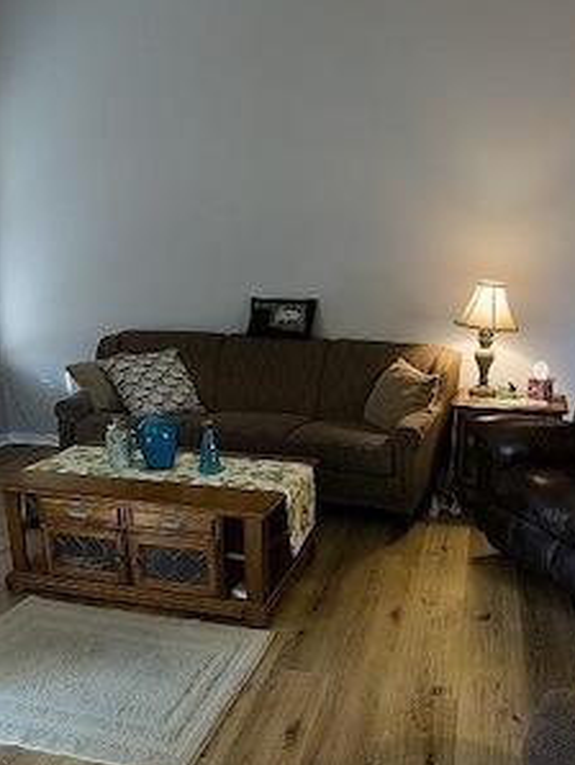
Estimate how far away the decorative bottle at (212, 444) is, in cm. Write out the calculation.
Opposite edges: (205, 421), (214, 475)
Actual size ≈ 23.3 cm
Apparent size = sqrt((214 - 205)^2 + (475 - 421)^2) = 55 px
Focal length ≈ 690 px
Depth = focal length * actual size / apparent size = 690 * 23.3 / 55 = 292.3 cm
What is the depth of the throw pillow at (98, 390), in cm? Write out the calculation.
Opposite edges: (84, 360), (110, 414)
Actual size ≈ 35.0 cm
Apparent size = sqrt((110 - 84)^2 + (414 - 360)^2) = 60 px
Depth = focal length * actual size / apparent size = 690 * 35.0 / 60 = 402.5 cm
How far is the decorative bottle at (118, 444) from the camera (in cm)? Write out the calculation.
Opposite edges: (120, 416), (120, 472)
Actual size ≈ 24.1 cm
Apparent size = 472 - 416 = 56 px
Depth = focal length * actual size / apparent size = 690 * 24.1 / 56 = 296.9 cm
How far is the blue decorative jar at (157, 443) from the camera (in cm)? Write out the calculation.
Opposite edges: (157, 416), (157, 471)
Actual size ≈ 23.5 cm
Apparent size = 471 - 416 = 55 px
Depth = focal length * actual size / apparent size = 690 * 23.5 / 55 = 294.8 cm
